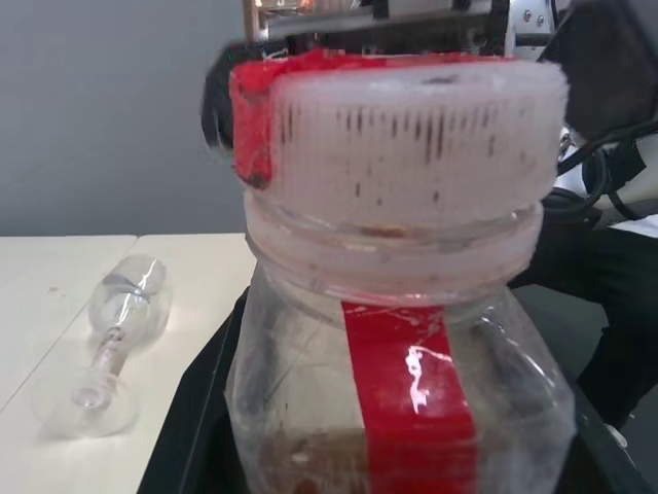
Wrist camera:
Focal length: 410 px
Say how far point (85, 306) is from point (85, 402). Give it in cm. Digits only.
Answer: 15.0
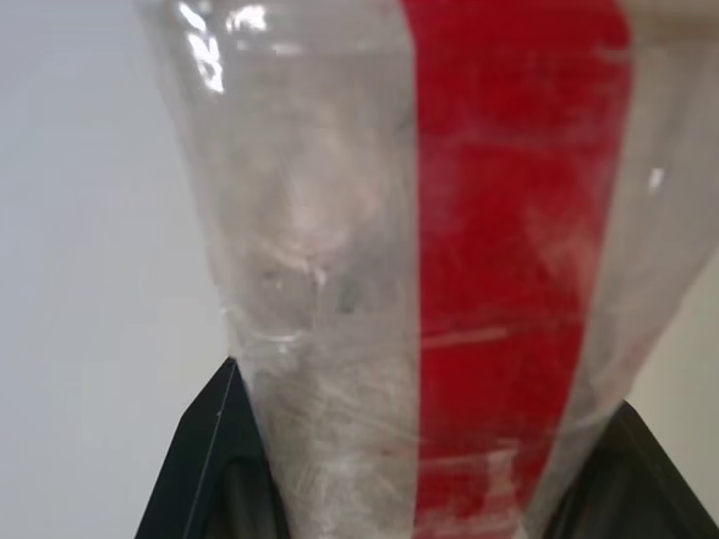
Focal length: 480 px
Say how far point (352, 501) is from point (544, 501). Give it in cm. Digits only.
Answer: 2.8
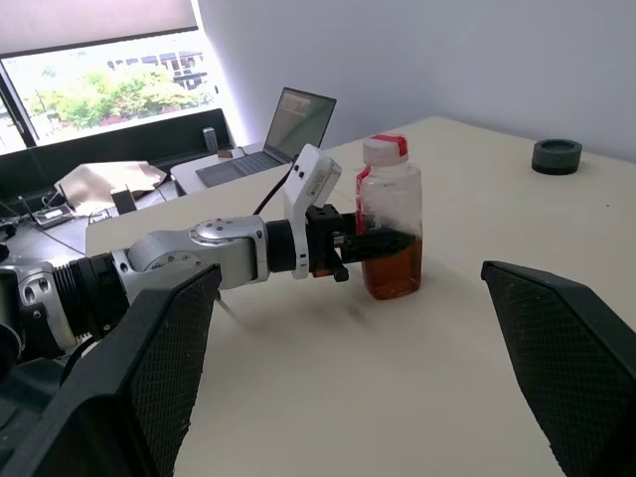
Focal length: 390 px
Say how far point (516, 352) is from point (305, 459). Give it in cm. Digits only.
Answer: 22.9
